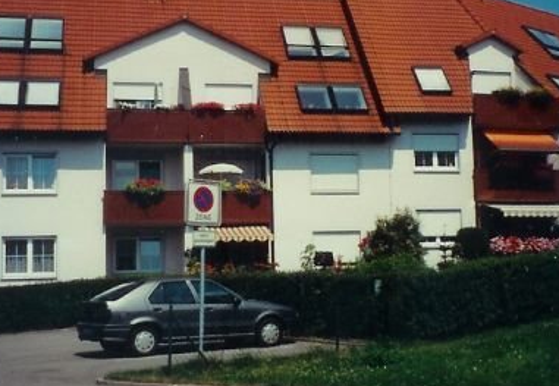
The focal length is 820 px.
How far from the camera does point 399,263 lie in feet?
67.8

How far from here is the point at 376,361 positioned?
540 inches

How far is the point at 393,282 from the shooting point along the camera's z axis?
17809 millimetres

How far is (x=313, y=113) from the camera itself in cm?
2911

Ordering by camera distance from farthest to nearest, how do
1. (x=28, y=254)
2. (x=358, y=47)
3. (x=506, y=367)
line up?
1. (x=358, y=47)
2. (x=28, y=254)
3. (x=506, y=367)

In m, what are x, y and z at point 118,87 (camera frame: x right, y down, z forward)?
(-5.64, -3.69, 28.82)

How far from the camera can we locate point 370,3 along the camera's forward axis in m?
33.0

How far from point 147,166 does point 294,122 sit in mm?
5488

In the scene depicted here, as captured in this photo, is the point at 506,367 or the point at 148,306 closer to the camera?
the point at 506,367

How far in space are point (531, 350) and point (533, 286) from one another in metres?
6.19

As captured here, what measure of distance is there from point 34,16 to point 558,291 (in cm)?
2027

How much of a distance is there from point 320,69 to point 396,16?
14.0 ft

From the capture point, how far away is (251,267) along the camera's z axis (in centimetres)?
2626

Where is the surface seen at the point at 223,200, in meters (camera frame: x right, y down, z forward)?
(-1.88, 0.25, 27.70)

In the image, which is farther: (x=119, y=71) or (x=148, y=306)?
(x=119, y=71)

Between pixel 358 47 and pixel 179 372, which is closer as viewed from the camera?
pixel 179 372

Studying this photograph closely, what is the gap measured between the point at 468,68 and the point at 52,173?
15.4m

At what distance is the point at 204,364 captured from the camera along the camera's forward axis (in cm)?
1447

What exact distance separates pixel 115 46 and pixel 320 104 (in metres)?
7.44

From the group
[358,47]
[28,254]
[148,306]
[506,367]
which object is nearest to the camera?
[506,367]

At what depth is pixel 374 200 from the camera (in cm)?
2914

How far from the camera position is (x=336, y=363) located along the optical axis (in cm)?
1414

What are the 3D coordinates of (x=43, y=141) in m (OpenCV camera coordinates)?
(-7.76, -1.69, 27.04)
